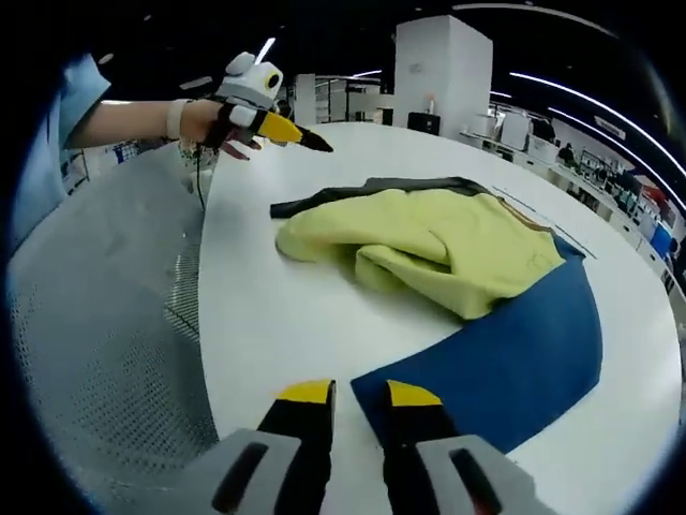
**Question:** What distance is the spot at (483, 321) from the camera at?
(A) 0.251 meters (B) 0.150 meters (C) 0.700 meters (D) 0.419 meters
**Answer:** (B)

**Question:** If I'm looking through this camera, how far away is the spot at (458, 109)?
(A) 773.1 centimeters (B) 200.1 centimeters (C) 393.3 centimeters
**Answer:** (B)

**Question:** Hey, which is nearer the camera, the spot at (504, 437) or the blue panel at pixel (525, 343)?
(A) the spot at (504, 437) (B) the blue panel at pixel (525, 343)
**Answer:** (A)

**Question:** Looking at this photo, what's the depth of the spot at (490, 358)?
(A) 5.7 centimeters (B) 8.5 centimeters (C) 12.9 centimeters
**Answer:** (C)

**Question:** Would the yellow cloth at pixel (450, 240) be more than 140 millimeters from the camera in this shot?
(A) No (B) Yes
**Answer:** (B)

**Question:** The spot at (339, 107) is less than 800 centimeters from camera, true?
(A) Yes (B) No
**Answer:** (A)

